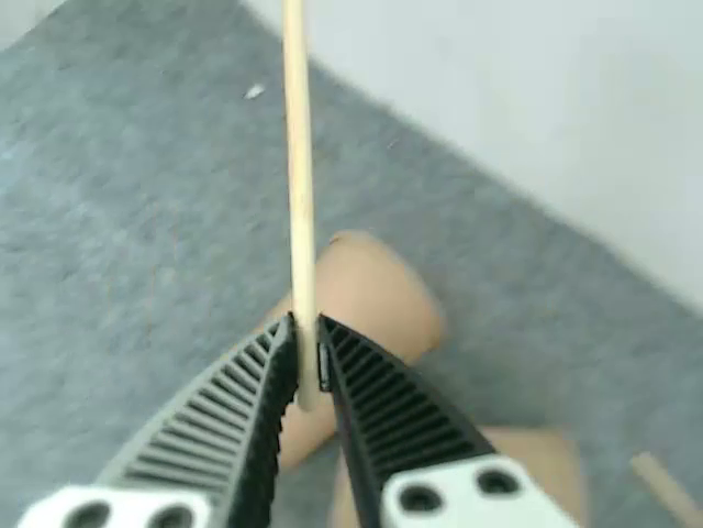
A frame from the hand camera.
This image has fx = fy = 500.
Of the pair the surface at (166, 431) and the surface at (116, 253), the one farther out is the surface at (116, 253).
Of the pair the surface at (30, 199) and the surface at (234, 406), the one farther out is the surface at (30, 199).
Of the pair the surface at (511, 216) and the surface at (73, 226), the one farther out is the surface at (511, 216).
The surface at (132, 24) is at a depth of 307 millimetres.
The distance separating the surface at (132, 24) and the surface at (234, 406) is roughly 293 millimetres.
